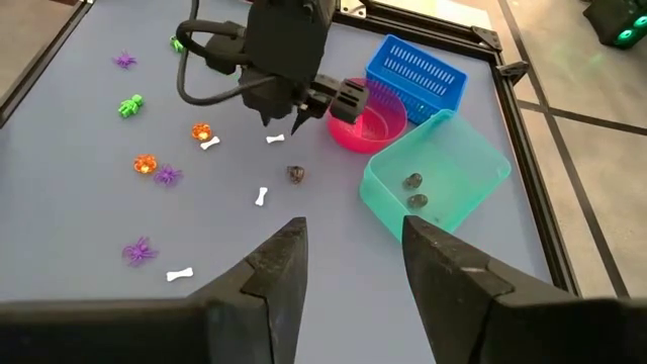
1. Would the gripper's fingertips be short of the teal bin at pixel (443, 151) after a 20cm push forward? True or false?
true
2. Moving the pink bowl at pixel (378, 127) toward the white bone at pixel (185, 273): is that a move to the left or to the right in this view?
left
3. If a person carried the white bone to the pink bowl at pixel (378, 127), would they be moving it farther from the camera or closer to the camera?
farther
4. Vertical direction only, in the image: which way is the white bone from the teal bin at pixel (443, 151), up or down?
down
5. relative to the pink bowl at pixel (378, 127), is the white bone down or up in the photo
down
6. Consider the white bone. Is the teal bin at pixel (443, 151) to its right or its left in the image?
right
